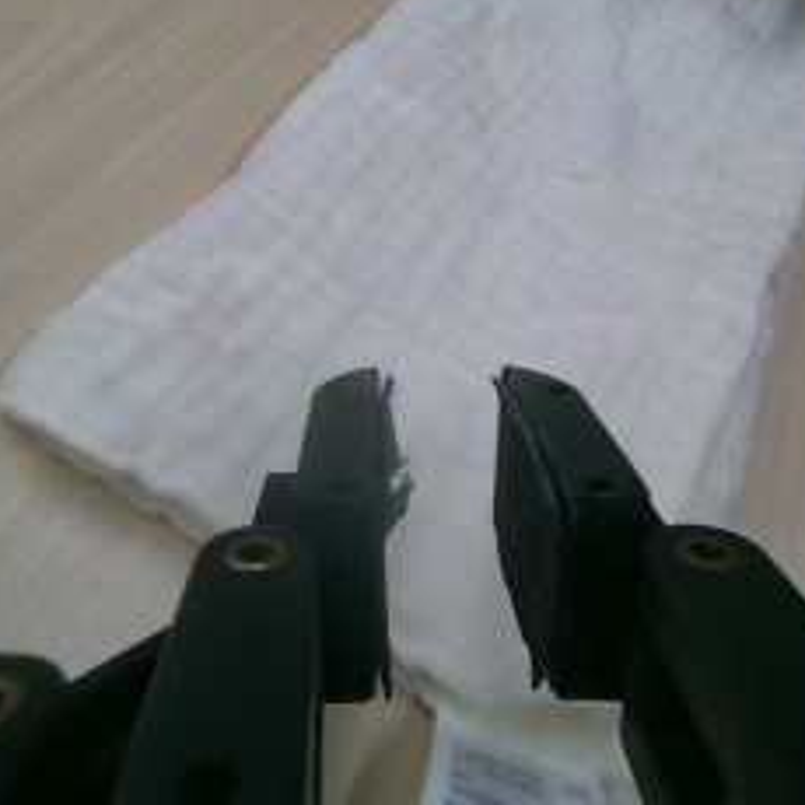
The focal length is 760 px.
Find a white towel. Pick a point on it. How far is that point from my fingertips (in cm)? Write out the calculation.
Where the fingertips would meet: pixel (436, 428), depth ≈ 11.2 cm
White towel: pixel (512, 201), depth ≈ 20.5 cm
Ahead = object depth - fingertip depth = 20.5 - 11.2 = 9.3 cm
Right of the fingertips ≈ 2.9 cm
Down from the fingertips ≈ -5.6 cm
Distance = √(ahead² + right² + down²) = √(9.3² + 2.9² + (-5.6)²) = 11.2 cm
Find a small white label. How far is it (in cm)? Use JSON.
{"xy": [505, 768], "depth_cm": 13.2}
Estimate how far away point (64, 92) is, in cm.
19.1
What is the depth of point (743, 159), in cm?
23.7
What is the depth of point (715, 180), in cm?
22.8
